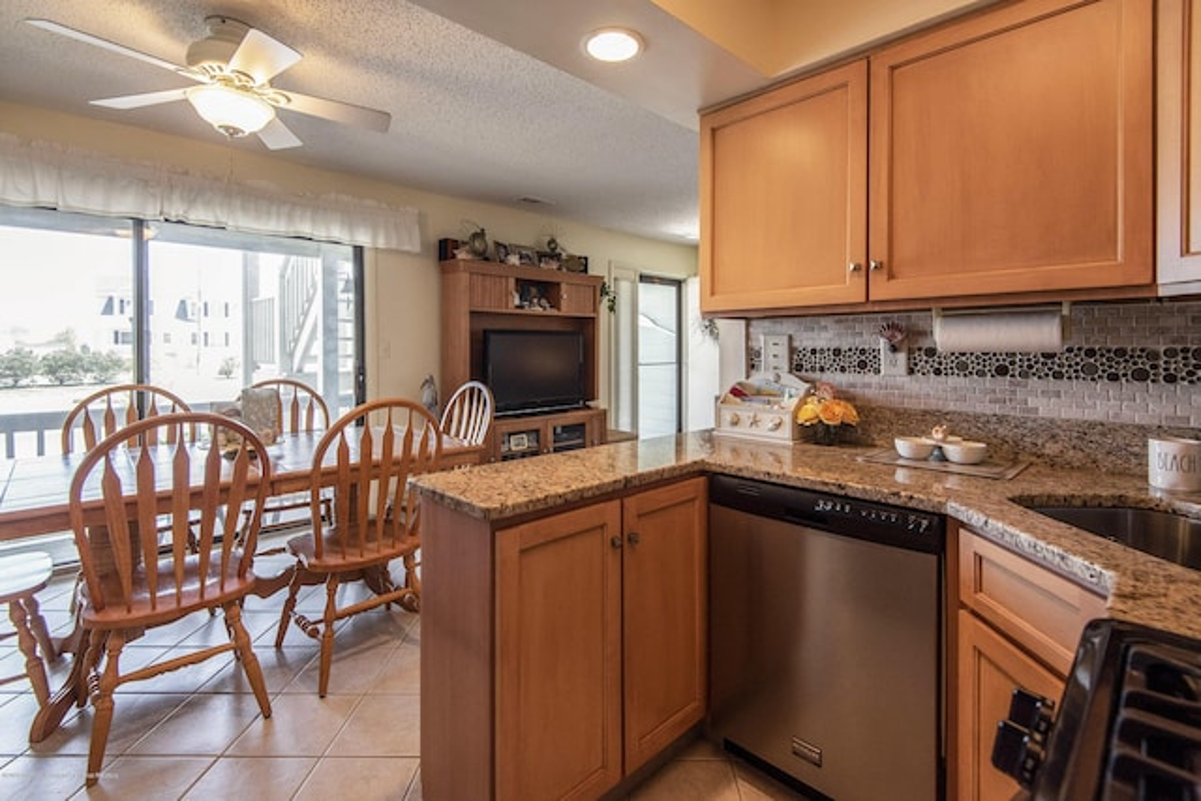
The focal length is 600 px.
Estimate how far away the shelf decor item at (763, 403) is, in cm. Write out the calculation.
Endpoints: (717, 399), (804, 399)
True size ≈ 31.0 cm
Size in pixels = 804 − 717 = 87 px
Distance = focal length × true size ÷ size in pixels = 600 × 31.0 ÷ 87 = 213.8 cm
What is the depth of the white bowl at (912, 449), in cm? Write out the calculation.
Endpoints: (893, 442), (936, 446)
True size ≈ 12.1 cm
Size in pixels = √((936 − 893)² + (446 − 442)²) = 43 px
Distance = focal length × true size ÷ size in pixels = 600 × 12.1 ÷ 43 = 168.8 cm
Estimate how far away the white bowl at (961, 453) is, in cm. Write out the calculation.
Endpoints: (940, 446), (987, 453)
True size ≈ 13.1 cm
Size in pixels = √((987 − 940)² + (453 − 446)²) = 48 px
Distance = focal length × true size ÷ size in pixels = 600 × 13.1 ÷ 48 = 163.8 cm
